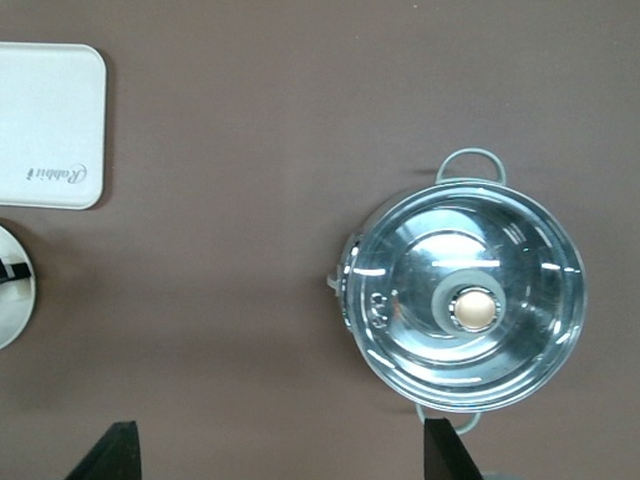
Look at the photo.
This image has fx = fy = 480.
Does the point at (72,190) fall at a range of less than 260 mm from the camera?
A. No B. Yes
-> A
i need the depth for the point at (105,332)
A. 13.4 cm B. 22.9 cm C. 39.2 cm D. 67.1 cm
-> D
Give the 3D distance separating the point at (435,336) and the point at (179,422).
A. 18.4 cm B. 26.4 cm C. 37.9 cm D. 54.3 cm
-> C
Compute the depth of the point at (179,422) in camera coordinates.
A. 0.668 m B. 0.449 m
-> A
